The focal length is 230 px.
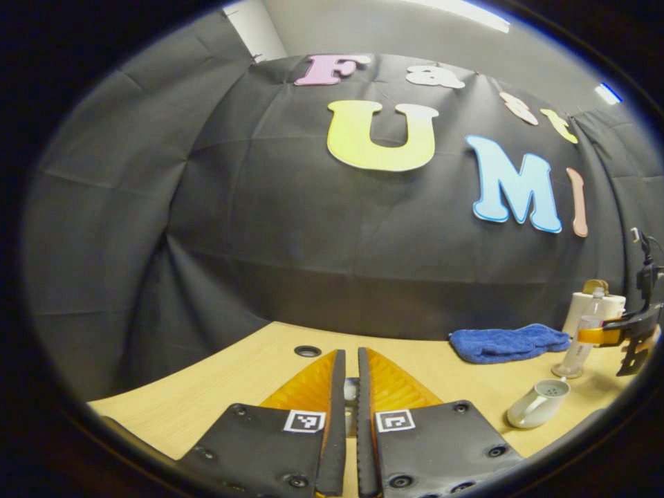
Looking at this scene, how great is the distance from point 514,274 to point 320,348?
0.61 metres

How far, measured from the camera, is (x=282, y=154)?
616mm

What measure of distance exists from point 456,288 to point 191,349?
35.16 inches

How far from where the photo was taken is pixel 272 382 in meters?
0.30

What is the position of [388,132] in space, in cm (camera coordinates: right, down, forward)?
(17.6, -43.3, 61.0)

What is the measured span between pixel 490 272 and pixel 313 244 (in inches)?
20.49

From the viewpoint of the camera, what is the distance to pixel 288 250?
0.60 meters

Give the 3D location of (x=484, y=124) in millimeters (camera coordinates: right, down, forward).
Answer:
(558, -540, 552)

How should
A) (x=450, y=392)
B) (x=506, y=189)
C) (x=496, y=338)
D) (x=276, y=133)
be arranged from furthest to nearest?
(x=276, y=133) > (x=506, y=189) > (x=496, y=338) > (x=450, y=392)

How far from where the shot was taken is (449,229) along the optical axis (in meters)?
0.55

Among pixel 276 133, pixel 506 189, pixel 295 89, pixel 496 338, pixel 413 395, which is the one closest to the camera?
pixel 413 395

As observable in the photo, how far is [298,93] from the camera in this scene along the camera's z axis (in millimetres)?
683

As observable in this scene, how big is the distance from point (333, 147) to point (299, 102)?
32.5cm

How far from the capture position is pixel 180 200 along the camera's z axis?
596 millimetres

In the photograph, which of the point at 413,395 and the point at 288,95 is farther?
the point at 288,95

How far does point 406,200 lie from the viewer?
57.8 centimetres

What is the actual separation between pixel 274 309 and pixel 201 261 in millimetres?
286

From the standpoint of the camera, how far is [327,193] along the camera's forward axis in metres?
0.60

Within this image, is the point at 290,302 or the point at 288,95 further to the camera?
the point at 288,95

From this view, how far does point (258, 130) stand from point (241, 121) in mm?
109

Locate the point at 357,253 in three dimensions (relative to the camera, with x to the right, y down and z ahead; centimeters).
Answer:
(6.8, 1.4, 58.8)

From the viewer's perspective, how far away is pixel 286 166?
611 millimetres
